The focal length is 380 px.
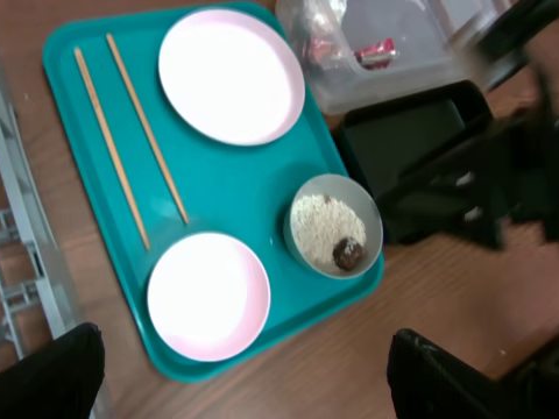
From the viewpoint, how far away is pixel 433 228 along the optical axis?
255 mm

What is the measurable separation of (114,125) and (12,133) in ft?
0.358

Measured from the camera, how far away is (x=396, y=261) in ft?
1.679

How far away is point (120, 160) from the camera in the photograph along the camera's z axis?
39.8cm

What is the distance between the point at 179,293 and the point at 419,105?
17.76 inches

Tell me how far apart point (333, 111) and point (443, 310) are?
30.4 centimetres

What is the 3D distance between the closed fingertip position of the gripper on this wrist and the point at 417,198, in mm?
194

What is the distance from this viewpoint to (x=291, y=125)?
47.1 centimetres

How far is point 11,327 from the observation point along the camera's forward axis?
0.311 m

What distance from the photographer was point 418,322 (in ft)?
1.645

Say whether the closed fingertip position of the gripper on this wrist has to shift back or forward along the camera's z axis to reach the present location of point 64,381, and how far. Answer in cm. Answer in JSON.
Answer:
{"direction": "back", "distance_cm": 2.2}

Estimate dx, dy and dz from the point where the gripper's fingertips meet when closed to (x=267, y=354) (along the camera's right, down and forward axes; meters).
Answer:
(-0.005, 0.125, 0.320)

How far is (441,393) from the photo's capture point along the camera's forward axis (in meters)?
0.075

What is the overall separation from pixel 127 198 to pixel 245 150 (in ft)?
0.495

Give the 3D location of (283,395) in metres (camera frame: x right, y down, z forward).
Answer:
(0.004, 0.202, 0.411)

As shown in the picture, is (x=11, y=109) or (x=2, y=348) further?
(x=11, y=109)

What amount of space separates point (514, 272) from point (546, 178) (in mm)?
434

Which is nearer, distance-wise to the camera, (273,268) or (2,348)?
(2,348)

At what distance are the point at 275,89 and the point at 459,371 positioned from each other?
46.3 centimetres

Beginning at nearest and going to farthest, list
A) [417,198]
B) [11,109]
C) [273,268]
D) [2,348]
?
[417,198], [2,348], [11,109], [273,268]

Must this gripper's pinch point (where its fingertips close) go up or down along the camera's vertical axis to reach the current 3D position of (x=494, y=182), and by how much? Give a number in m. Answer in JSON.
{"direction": "up", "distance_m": 0.049}

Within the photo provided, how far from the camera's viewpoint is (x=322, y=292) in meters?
0.456

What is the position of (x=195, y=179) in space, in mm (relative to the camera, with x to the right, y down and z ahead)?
(-97, -34, 426)

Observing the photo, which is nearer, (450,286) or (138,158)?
(138,158)

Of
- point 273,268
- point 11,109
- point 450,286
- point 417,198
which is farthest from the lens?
point 450,286

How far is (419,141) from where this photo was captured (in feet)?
1.893

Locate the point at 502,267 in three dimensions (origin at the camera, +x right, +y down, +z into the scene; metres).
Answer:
(0.328, 0.085, 0.584)
